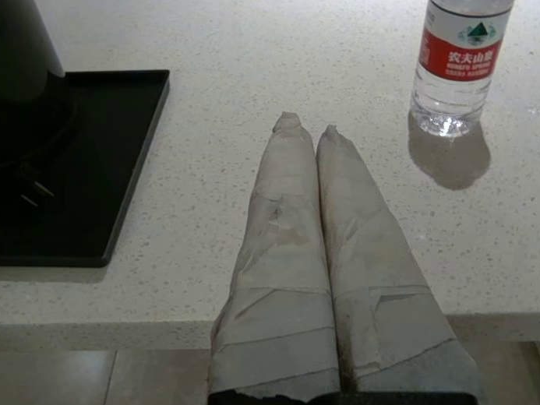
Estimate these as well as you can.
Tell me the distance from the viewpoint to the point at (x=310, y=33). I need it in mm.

564

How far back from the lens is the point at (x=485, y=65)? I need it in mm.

382

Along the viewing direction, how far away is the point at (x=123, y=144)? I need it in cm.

44.6

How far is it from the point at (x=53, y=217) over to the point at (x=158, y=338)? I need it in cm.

13.3

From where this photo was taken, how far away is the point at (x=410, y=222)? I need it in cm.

37.4

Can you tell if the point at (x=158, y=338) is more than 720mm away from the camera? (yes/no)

No.

